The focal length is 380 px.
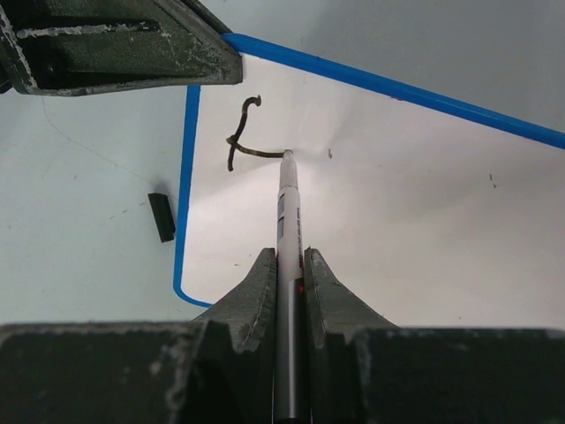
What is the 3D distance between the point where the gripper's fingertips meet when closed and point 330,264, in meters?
0.106

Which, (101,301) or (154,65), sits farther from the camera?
(101,301)

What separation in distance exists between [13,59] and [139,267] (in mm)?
206

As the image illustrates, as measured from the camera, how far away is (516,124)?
0.166 m

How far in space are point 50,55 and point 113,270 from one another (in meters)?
0.207

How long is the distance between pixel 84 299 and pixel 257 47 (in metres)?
0.260

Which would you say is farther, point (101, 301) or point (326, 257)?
point (101, 301)

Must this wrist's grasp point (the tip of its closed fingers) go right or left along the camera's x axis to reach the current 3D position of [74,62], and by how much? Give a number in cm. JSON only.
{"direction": "left", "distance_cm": 8.7}

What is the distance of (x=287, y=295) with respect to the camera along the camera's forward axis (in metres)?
0.113

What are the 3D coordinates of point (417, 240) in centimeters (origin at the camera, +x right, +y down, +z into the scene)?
(8.1, 1.7, 22.6)

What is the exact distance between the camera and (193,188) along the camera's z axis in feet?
0.703

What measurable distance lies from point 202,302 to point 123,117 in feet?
0.556

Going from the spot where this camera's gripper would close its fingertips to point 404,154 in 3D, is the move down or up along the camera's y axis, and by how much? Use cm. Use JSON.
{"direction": "up", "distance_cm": 4.6}

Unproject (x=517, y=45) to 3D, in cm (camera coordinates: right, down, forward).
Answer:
(23.3, -16.5, 36.6)

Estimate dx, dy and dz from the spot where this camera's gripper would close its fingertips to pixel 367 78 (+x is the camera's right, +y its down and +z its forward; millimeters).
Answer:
(32, -74, 9)

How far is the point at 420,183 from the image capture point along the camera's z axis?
195 mm

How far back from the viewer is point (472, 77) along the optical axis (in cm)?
36.0

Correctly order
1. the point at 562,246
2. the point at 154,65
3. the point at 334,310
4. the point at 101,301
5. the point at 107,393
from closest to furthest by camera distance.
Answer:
the point at 107,393
the point at 334,310
the point at 154,65
the point at 562,246
the point at 101,301

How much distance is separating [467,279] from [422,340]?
0.243 m

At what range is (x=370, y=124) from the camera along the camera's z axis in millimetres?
174

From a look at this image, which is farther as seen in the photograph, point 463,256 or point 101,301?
point 101,301

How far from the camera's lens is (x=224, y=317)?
0.266 ft

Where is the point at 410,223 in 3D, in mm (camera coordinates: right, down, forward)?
(73, 6, 216)

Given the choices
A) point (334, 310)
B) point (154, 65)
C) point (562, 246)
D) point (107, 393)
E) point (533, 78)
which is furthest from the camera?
point (533, 78)

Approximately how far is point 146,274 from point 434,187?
0.781 ft

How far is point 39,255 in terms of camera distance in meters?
0.313

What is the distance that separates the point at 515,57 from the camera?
14.38 inches
